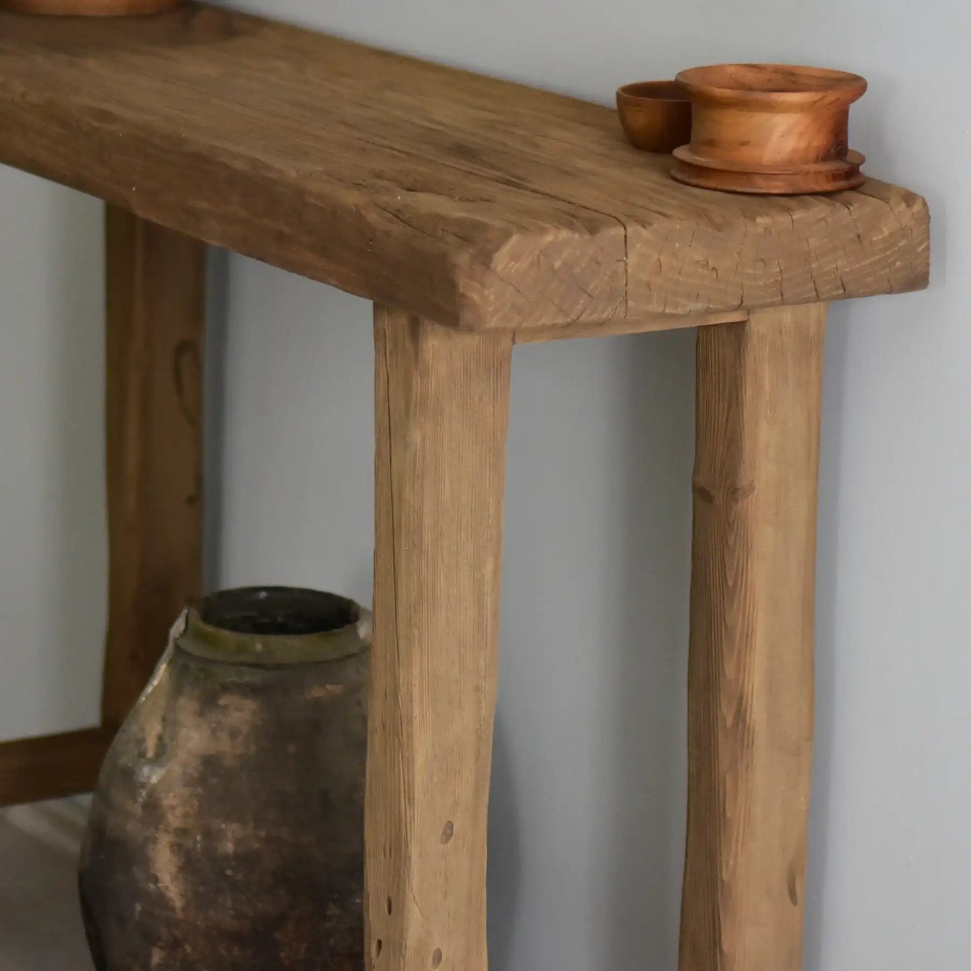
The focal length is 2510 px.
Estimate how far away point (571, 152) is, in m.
1.878
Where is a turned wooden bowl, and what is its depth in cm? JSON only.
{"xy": [769, 128], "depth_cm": 174.3}
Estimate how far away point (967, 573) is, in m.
1.866
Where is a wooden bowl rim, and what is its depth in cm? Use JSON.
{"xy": [806, 95], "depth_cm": 173.0}
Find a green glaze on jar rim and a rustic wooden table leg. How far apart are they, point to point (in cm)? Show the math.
Green glaze on jar rim: pixel (274, 627), depth ≈ 241.3 cm
Rustic wooden table leg: pixel (152, 447), depth ≈ 267.6 cm
Offset in the image plane ≈ 23.4 cm
Depth offset = 267.6 - 241.3 = 26.3 cm
Straight-line distance = √(offset in the image plane² + depth offset²) = √(23.4² + 26.3²) = 35.2 cm
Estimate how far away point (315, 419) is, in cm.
253.1
